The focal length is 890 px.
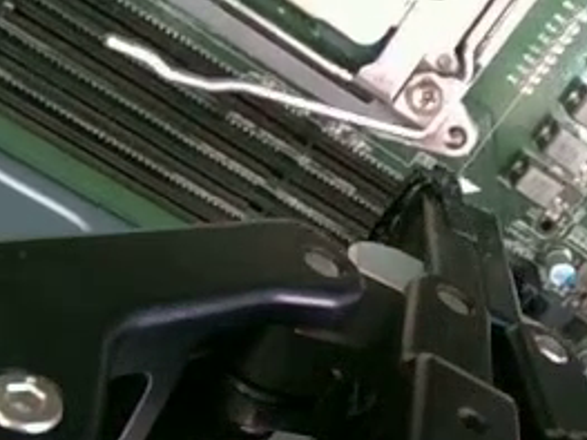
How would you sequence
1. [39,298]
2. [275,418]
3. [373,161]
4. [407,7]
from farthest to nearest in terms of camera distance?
[373,161] > [407,7] > [275,418] > [39,298]

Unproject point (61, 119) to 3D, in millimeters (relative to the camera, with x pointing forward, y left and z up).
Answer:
(212, 53, 23)

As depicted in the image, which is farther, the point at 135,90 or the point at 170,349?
the point at 135,90

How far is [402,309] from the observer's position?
0.120 meters

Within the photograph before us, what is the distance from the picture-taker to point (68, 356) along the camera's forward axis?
8.2cm

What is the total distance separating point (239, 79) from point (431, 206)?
6.7 centimetres

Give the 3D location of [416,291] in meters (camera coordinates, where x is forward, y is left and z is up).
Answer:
(0.120, -0.017, -0.010)

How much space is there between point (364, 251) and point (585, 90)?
87 millimetres

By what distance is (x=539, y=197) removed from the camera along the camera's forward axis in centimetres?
20.3

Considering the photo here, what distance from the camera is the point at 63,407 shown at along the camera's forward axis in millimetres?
77

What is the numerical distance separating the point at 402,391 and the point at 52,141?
142 mm

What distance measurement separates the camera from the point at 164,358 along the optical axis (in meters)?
0.098

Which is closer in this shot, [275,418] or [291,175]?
[275,418]

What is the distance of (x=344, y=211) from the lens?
0.216 m

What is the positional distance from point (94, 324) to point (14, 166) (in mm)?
139

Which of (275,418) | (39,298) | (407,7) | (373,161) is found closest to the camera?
(39,298)

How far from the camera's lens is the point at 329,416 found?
11.4cm

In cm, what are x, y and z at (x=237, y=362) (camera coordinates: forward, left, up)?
(11.0, 0.7, -1.8)

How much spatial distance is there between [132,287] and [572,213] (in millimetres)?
144

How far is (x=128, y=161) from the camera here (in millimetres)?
215

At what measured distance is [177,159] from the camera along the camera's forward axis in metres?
0.214

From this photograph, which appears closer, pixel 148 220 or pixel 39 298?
pixel 39 298

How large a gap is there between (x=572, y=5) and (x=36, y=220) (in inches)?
5.09
